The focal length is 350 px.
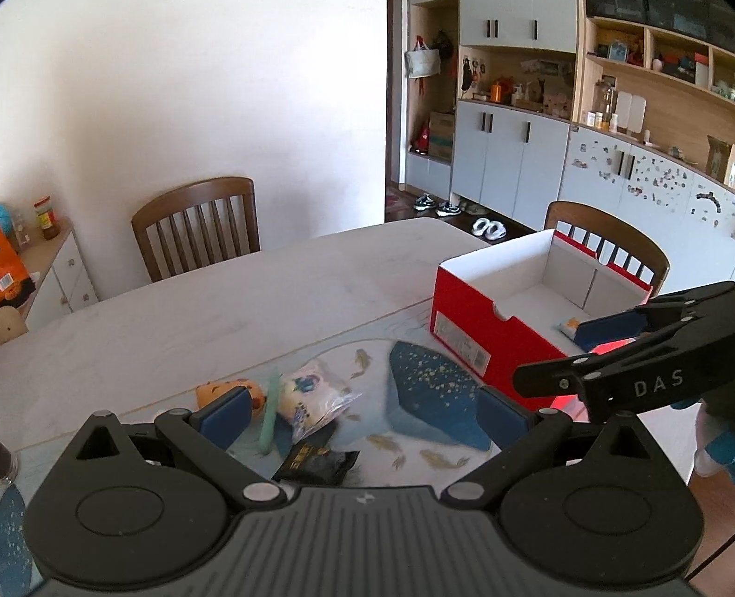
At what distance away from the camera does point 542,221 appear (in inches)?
83.64

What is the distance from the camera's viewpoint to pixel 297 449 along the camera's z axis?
0.31 meters

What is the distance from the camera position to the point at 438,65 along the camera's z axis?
2.60 metres

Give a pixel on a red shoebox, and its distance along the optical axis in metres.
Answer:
(479, 331), 0.392 metres

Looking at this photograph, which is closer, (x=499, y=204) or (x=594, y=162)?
(x=594, y=162)

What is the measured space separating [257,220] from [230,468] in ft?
4.13

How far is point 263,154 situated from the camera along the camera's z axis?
117.1cm

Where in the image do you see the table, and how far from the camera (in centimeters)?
(306, 294), 56.2 centimeters

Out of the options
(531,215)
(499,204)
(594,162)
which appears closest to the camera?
(594,162)

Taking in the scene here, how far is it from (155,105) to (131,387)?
38.16 inches

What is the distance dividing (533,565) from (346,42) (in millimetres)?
1460

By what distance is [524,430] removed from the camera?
93 mm

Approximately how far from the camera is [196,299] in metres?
0.55

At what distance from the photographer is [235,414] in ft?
0.38

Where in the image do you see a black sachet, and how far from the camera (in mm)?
(317, 464), 289 mm

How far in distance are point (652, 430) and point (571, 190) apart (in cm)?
196.0

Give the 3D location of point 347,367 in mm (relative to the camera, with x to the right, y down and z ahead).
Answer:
(-25, 87, 434)

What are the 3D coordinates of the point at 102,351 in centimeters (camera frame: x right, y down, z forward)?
(-42.2, 8.2, 43.3)

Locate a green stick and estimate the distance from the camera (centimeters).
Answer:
(270, 414), 34.2 centimeters

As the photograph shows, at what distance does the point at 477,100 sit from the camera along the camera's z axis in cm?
226.8

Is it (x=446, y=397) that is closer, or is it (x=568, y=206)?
(x=446, y=397)
